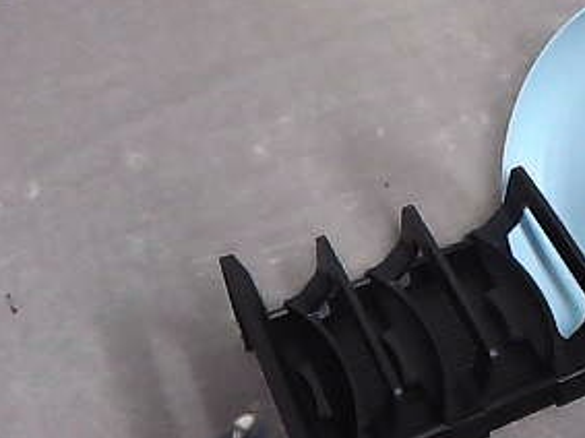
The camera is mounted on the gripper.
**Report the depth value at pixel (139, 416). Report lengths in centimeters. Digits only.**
53.5

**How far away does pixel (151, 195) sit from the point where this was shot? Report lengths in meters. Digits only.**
0.633

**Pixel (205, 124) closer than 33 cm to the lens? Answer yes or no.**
No

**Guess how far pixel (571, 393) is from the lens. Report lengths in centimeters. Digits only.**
50.3

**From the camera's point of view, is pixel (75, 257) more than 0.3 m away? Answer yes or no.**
Yes

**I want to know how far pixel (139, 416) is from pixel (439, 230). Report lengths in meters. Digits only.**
0.212

